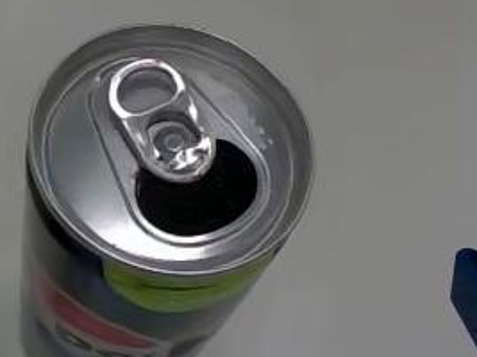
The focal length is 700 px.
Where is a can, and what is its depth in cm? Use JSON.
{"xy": [152, 188], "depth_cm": 12.6}
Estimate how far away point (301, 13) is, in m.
0.30
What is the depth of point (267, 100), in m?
0.14
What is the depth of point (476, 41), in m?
0.32
